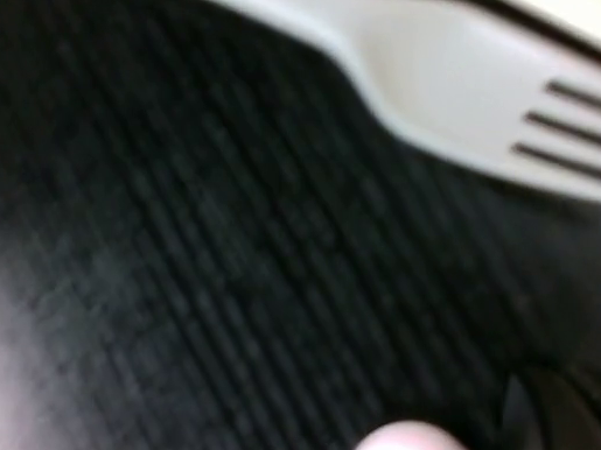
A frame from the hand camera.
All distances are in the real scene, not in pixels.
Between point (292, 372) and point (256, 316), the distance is 0.012 meters.
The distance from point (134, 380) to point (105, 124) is 0.050 meters.
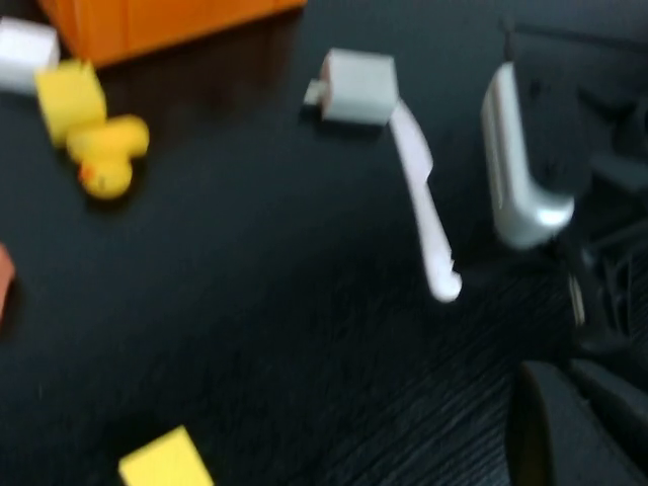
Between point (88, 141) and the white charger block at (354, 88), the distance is 0.194 meters.
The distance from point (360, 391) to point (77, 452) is 0.170 meters.
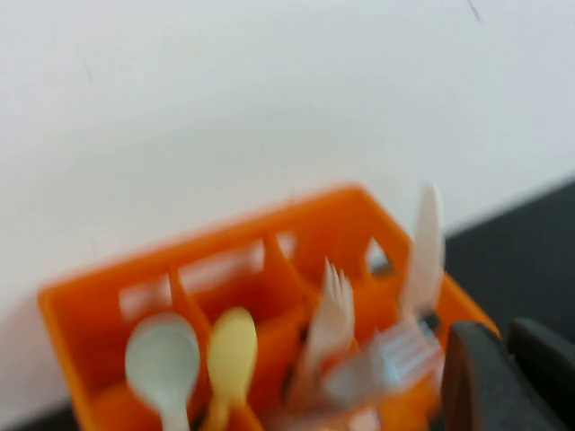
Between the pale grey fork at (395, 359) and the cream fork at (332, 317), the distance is 0.042 meters.
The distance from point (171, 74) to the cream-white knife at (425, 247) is 0.168 meters.
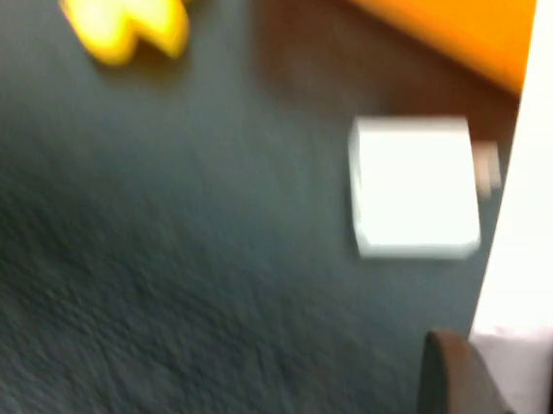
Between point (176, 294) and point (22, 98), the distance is 0.131 meters.
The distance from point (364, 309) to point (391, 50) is 0.147 meters.
